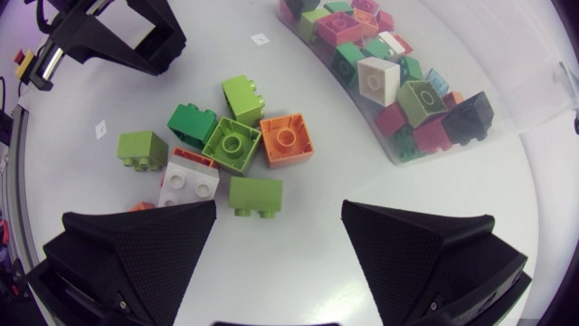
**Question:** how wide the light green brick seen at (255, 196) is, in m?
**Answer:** 0.02 m

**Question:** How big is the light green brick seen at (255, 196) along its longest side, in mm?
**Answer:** 32 mm

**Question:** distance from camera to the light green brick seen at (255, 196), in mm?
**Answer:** 119 mm

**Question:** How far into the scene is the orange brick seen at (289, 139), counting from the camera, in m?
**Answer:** 0.15 m

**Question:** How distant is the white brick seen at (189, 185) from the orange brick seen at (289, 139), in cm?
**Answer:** 8 cm

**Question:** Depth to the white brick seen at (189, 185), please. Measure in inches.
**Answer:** 4 in

